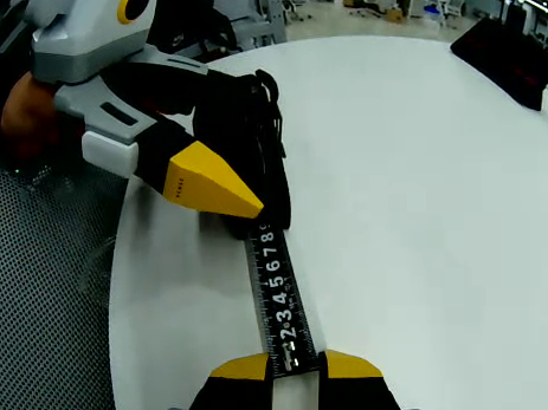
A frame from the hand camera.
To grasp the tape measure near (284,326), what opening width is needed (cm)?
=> 2.3
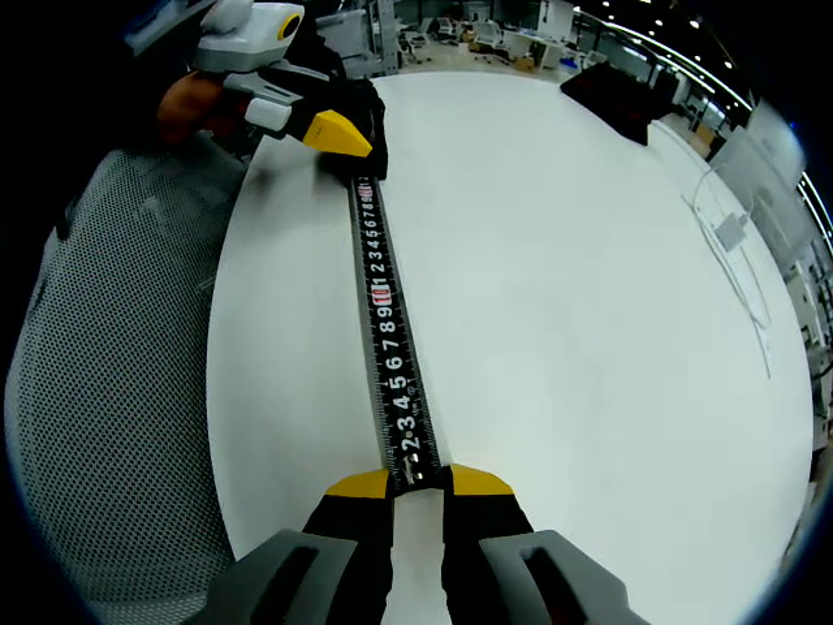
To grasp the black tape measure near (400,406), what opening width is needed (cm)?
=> 2.3
